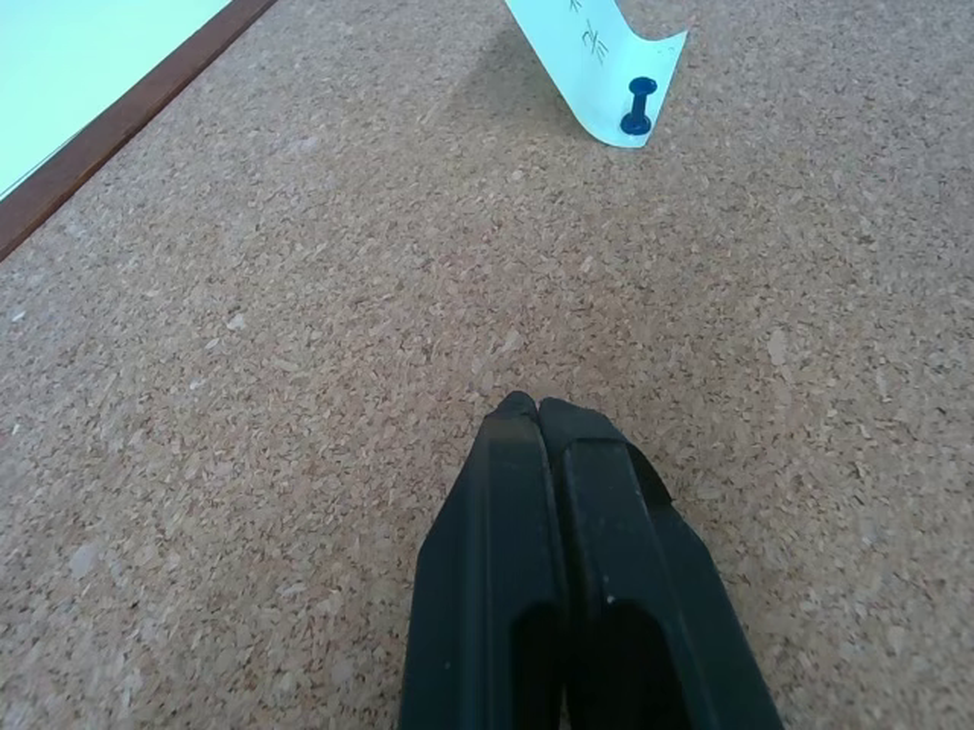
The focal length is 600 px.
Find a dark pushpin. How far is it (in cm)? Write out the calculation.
Position in the image: (638, 107)
Edge pixels: (633, 135), (646, 78)
Size in pixels = √((646 - 633)² + (135 - 78)²) = 58 px
Actual size ≈ 1.4 cm
Distance from the camera = focal length · actual size / size in pixels = 600 · 1.4 / 58 = 14.5 cm
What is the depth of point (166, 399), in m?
0.12
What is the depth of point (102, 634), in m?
0.10
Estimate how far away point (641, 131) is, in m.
0.15
